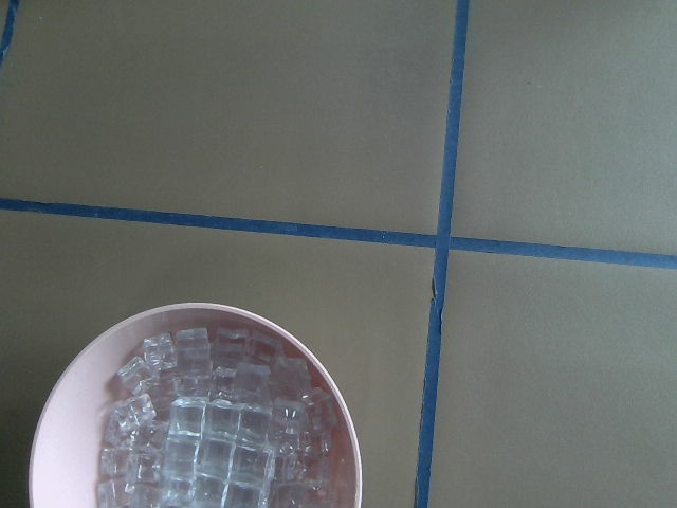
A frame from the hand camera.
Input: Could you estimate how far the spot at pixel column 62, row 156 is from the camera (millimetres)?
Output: 425
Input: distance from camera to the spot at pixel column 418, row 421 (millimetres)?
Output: 373
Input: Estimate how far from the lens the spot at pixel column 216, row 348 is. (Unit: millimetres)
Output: 346
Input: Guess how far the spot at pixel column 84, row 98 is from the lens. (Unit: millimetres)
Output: 429
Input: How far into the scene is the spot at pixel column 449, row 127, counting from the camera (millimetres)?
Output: 396
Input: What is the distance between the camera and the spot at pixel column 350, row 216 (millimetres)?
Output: 396
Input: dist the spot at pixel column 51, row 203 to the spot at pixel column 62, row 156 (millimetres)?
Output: 43
